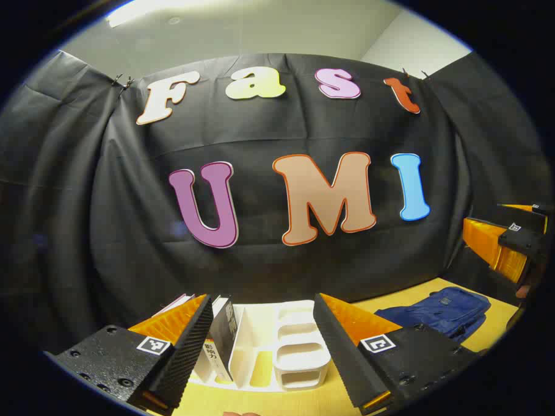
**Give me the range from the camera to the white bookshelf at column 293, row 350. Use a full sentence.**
The white bookshelf at column 293, row 350 lies at roughly 27.4 cm from the camera.

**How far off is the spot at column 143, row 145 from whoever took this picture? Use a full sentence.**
Seen from the camera, the spot at column 143, row 145 lies at a depth of 63.3 cm.

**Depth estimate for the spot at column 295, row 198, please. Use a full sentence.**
The spot at column 295, row 198 lies at roughly 61.1 cm from the camera.

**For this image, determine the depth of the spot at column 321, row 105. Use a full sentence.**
Looking through the camera, the spot at column 321, row 105 is about 64.1 cm away.

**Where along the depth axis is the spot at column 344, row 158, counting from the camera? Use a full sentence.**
The spot at column 344, row 158 is at a depth of 62.1 cm.

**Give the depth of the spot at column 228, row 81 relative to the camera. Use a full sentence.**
In this image, the depth of the spot at column 228, row 81 is roughly 67.5 cm.

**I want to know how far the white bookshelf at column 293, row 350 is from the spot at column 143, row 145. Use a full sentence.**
A straight line from the white bookshelf at column 293, row 350 to the spot at column 143, row 145 would be 91.6 cm long.

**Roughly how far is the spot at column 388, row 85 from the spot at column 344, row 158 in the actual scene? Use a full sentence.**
From the spot at column 388, row 85 to the spot at column 344, row 158 it is 55.6 cm.

